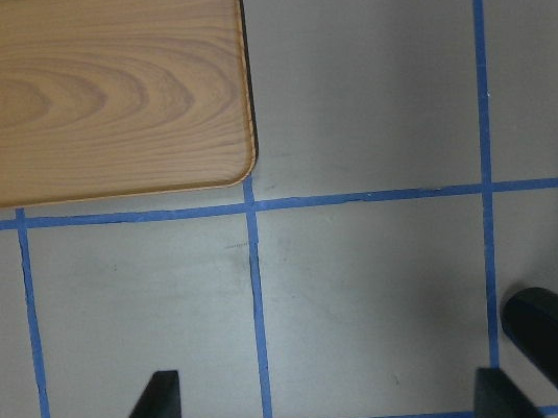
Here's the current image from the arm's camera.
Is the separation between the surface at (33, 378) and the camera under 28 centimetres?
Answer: no
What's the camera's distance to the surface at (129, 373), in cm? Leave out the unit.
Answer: 52.3
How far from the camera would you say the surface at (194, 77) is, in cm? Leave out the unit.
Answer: 48.8
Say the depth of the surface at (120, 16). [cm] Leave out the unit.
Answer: 48.7
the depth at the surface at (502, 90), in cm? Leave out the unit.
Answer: 47.6
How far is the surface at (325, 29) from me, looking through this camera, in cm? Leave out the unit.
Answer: 47.9
